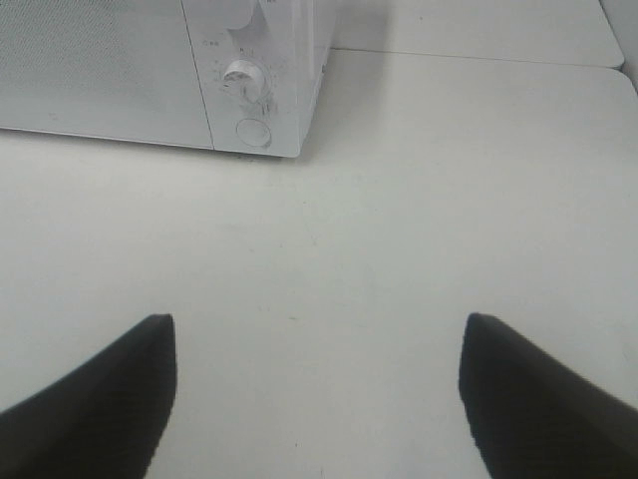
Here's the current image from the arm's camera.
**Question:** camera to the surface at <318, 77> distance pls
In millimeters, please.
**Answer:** 580 millimeters

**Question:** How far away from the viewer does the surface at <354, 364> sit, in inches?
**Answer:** 15 inches

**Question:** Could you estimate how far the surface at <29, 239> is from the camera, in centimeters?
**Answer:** 48 centimeters

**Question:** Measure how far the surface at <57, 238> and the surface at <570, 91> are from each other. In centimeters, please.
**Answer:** 61 centimeters

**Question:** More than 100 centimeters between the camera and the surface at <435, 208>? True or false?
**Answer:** false

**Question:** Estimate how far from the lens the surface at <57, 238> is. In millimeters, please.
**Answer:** 479 millimeters

